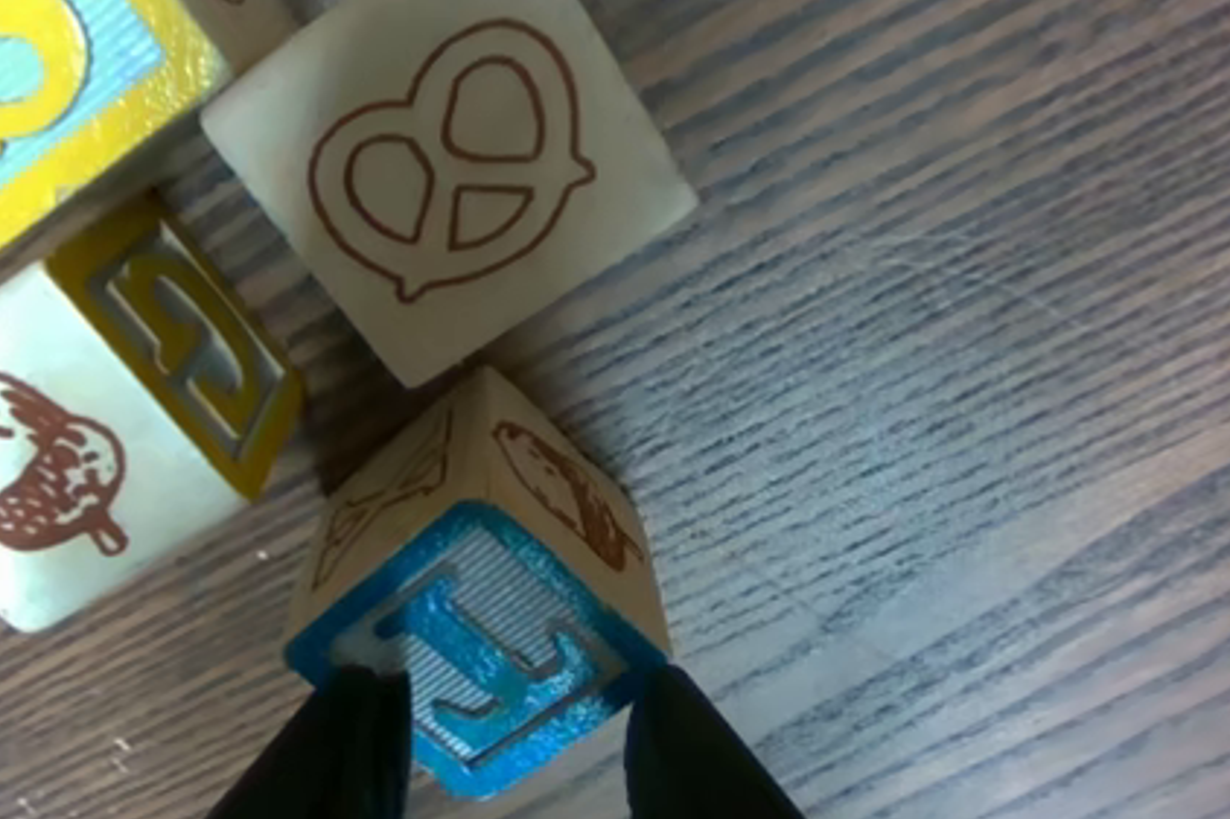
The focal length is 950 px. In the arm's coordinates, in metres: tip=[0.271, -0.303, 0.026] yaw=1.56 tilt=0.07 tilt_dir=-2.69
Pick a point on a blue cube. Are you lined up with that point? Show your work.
Blue cube: at (482, 631)
Where the gripper would land: (475, 708)
Gap right in the image: about 0.001 m
Gap up in the image: about 0.010 m
Image right, in the arm's axes = (cos(yaw), sin(yaw)) = (cos(1.56), sin(1.56)) = (0.011, 1.000)
Image up, in the arm's axes = (-sin(yaw), cos(yaw)) = (-1.000, 0.011)
Move = gap right * image right + gap up * image up = 0.001 * (0.011, 1.000) + 0.010 * (-1.000, 0.011) = (-0.010, 0.001) m
Target = tip + move = (0.271, -0.303) + (-0.010, 0.001) = (0.261, -0.302) m
Distance to move = sqrt((-0.010)^2 + 0.001^2) = 0.010 m
Lined up (within 0.02 m)? 0.010 < 0.02, so yes
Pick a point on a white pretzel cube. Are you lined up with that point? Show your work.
White pretzel cube: at (456, 179)
Where the gripper would land: (475, 708)
Gap right in the image: about -0.002 m
Gap up in the image: about 0.054 m
Image right, in the arm's axes = (cos(yaw), sin(yaw)) = (cos(1.56), sin(1.56)) = (0.011, 1.000)
Image up, in the arm's axes = (-sin(yaw), cos(yaw)) = (-1.000, 0.011)
Move = gap right * image right + gap up * image up = -0.002 * (0.011, 1.000) + 0.054 * (-1.000, 0.011) = (-0.054, -0.001) m
Target = tip + move = (0.271, -0.303) + (-0.054, -0.001) = (0.217, -0.304) m
Distance to move = sqrt((-0.054)^2 + (-0.001)^2) = 0.054 m
Lined up (within 0.02 m)? 0.054 >= 0.02, so no
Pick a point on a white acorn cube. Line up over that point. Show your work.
White acorn cube: at (13, 453)
Where the gripper would land: (475, 708)
Gap right in the image: about -0.043 m
Gap up in the image: about 0.028 m
Image right, in the arm's axes = (cos(yaw), sin(yaw)) = (cos(1.56), sin(1.56)) = (0.011, 1.000)
Image up, in the arm's axes = (-sin(yaw), cos(yaw)) = (-1.000, 0.011)
Move = gap right * image right + gap up * image up = -0.043 * (0.011, 1.000) + 0.028 * (-1.000, 0.011) = (-0.028, -0.043) m
Target = tip + move = (0.271, -0.303) + (-0.028, -0.043) = (0.243, -0.346) m
Distance to move = sqrt((-0.028)^2 + (-0.043)^2) = 0.051 m
Already lined up (within 0.02 m)? 0.051 >= 0.02, so no
